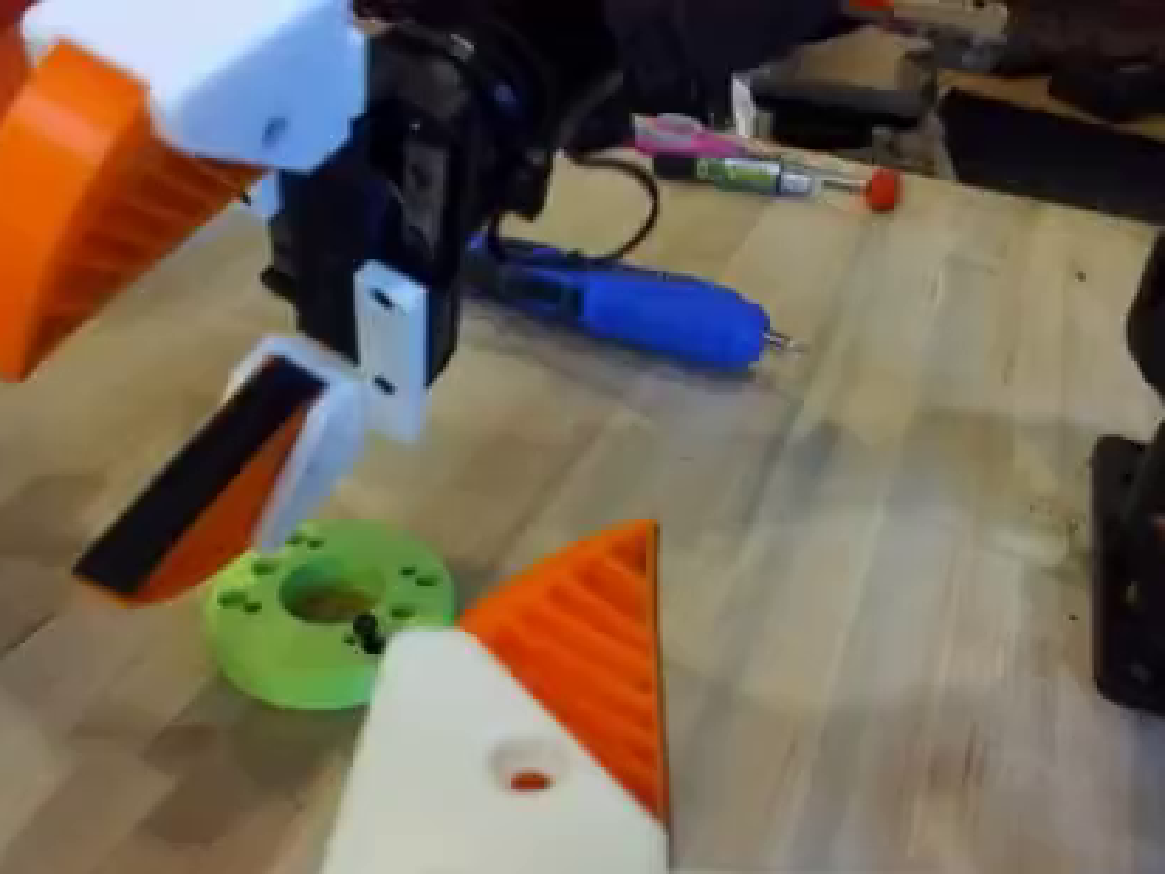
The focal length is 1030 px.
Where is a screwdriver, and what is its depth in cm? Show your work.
Location: (684, 319)
Opposite edges: (621, 342), (641, 269)
Span in the image = √((641 - 621)² + (342 - 269)²) = 76 px
Physical span ≈ 4.2 cm
Depth = focal length × physical span / span in the image = 1030 × 4.2 / 76 = 56.9 cm
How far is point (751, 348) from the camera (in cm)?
55.8
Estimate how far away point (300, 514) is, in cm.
32.7
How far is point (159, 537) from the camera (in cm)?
27.7
